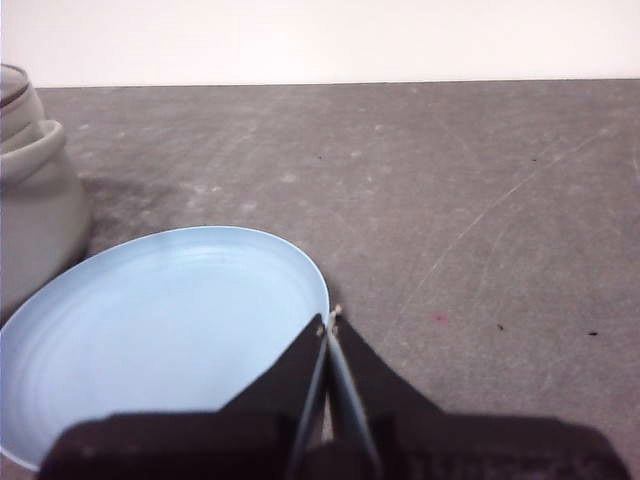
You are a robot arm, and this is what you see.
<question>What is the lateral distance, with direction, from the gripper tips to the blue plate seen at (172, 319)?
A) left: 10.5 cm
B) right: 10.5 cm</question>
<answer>A)</answer>
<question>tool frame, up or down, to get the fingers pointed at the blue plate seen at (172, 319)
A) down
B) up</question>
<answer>A)</answer>
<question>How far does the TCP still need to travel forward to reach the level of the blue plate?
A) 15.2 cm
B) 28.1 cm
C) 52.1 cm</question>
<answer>A)</answer>
